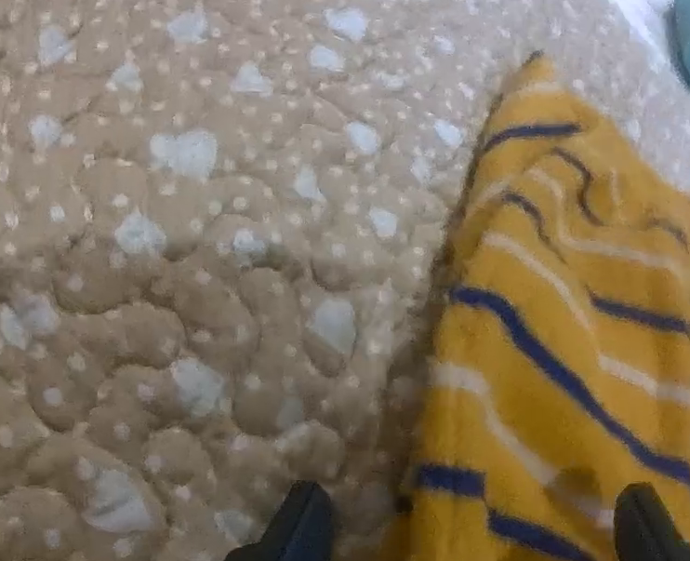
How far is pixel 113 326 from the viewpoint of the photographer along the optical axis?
114 mm

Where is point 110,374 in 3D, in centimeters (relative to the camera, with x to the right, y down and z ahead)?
(-4.8, 1.7, 10.9)

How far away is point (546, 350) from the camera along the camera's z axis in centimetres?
12.9

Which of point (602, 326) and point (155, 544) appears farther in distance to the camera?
point (602, 326)

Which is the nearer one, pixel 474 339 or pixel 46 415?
pixel 46 415

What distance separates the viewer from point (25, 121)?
0.399ft

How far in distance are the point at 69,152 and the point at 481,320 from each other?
10.6cm

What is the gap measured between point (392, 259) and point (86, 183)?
0.287ft

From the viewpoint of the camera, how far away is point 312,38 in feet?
0.63

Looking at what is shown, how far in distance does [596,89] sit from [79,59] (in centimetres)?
32.1

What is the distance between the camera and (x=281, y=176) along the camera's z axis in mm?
156

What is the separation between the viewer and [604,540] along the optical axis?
0.378 feet

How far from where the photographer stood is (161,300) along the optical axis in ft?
0.40

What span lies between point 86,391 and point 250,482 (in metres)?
0.04

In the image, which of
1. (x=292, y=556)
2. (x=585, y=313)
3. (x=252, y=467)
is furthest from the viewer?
(x=585, y=313)

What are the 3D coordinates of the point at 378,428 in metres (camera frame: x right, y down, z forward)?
(0.008, 0.036, 0.136)

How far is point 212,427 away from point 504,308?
7.1cm

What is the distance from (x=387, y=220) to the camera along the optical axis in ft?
0.56

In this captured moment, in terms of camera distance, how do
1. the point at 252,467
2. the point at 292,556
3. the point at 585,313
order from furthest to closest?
the point at 585,313 → the point at 252,467 → the point at 292,556

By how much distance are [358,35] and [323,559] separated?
18.1cm

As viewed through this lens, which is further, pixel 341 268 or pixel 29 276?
pixel 341 268

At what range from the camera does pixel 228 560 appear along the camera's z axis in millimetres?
86

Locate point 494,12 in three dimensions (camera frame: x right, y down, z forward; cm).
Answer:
(7.8, -15.8, 29.9)
